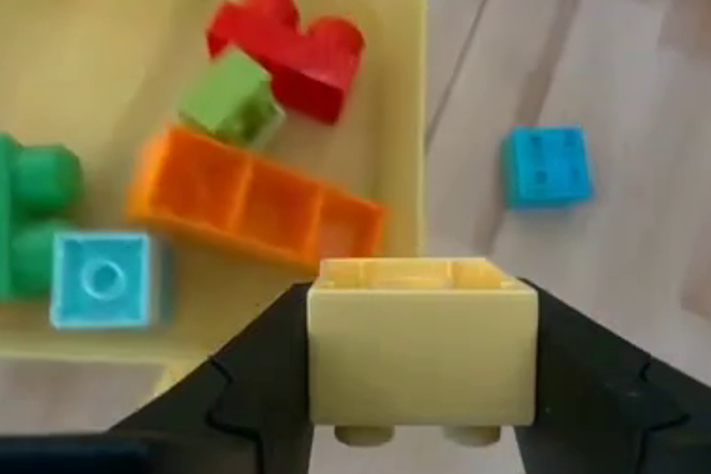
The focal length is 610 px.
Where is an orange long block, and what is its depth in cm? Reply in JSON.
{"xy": [252, 200], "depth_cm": 23.5}
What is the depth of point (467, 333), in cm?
8.4
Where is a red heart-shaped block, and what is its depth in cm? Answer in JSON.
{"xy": [290, 47], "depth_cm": 25.5}
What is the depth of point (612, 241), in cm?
28.0
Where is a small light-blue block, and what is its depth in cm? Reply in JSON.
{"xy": [102, 277], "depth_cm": 21.7}
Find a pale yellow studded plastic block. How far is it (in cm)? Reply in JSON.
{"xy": [422, 341], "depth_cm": 8.4}
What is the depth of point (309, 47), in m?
0.256
